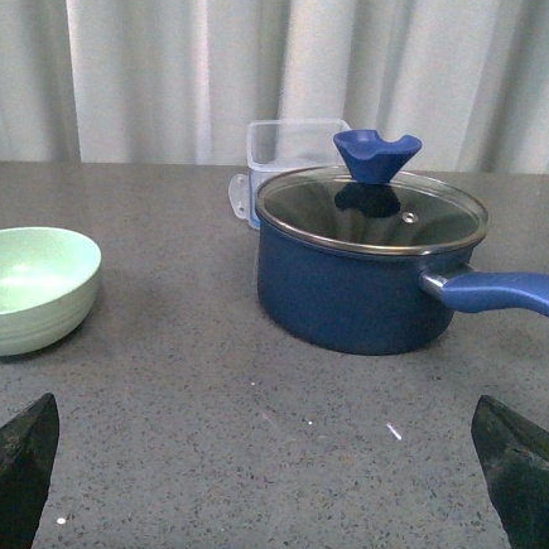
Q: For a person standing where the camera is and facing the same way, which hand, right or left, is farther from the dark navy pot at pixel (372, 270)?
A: left
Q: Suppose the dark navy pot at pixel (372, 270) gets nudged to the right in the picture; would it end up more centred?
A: no
